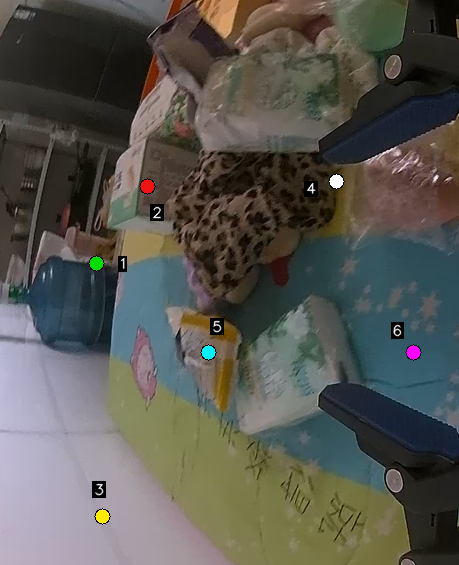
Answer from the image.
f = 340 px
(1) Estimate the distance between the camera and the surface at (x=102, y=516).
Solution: 11 inches or so.
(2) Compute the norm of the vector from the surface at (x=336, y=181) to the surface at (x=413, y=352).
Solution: 4 inches
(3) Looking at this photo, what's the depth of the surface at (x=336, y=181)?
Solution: The surface at (x=336, y=181) sits about 7 inches away.
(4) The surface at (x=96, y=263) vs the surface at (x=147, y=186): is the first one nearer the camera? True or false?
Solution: False.
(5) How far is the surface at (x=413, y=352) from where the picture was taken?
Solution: The surface at (x=413, y=352) sits about 5 inches away.
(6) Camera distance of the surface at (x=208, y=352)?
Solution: Maybe 8 inches.
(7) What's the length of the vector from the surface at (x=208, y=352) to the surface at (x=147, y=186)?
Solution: ~6 inches
